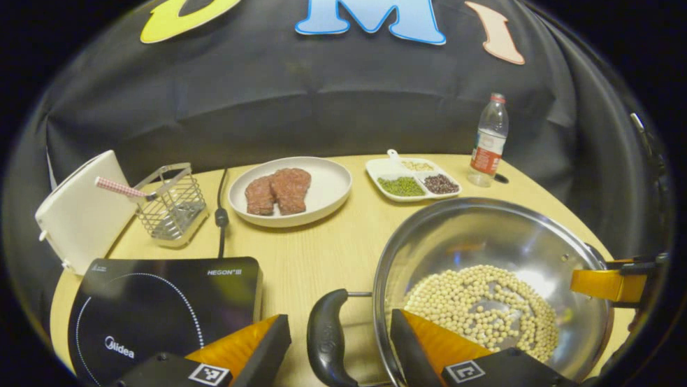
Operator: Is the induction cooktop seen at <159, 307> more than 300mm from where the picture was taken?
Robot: no
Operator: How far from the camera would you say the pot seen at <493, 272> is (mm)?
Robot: about 206mm
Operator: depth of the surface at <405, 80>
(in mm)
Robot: about 449mm
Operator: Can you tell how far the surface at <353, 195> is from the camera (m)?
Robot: about 0.379m
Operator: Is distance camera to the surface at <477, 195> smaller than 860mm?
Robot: yes
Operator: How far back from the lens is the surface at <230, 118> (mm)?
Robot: about 441mm
